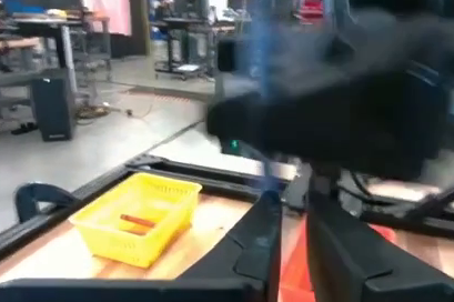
**The gripper needs to line up with the orange tray near [296, 294]; what side-to-side move does that take? Tell me briefly.**
2.3 centimeters to the right or so.

**How big a vertical shift, in the tool frame, aims the gripper at the orange tray near [296, 294]? Tell me briefly.**
Shift 20.5 centimeters down to line up.

**How far in the gripper's pointing direction does the orange tray near [296, 294] lie beyond the fingertips? Tell me briefly.**
Approximately 19.0 centimeters.

